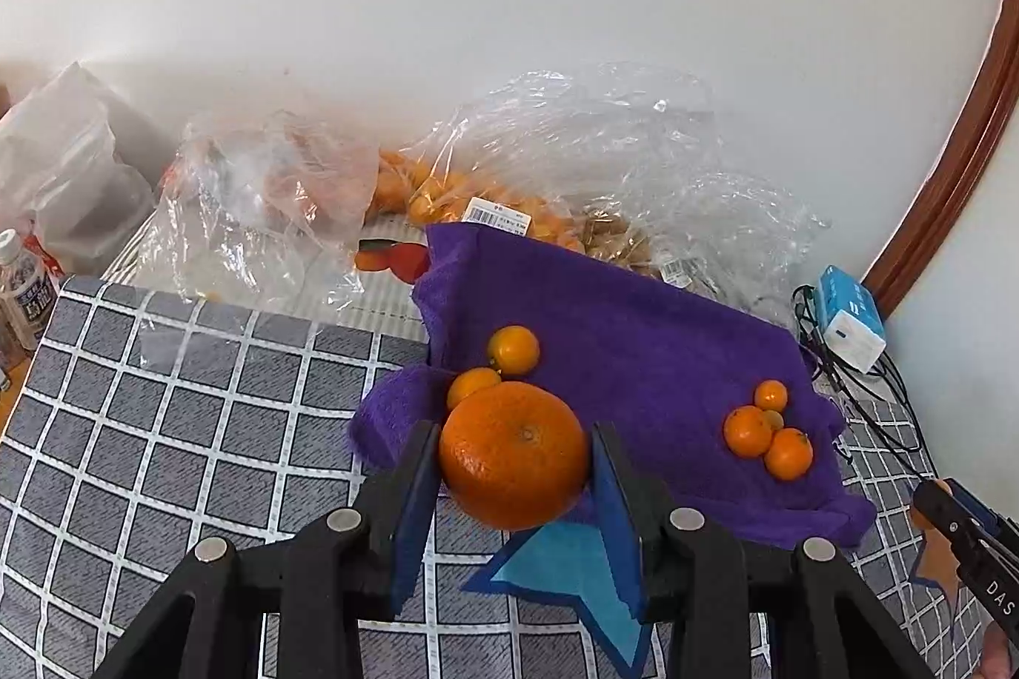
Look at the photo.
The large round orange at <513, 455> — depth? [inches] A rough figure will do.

4

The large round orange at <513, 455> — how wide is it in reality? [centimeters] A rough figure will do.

4

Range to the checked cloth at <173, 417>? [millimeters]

206

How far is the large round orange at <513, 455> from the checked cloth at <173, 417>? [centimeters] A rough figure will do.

22

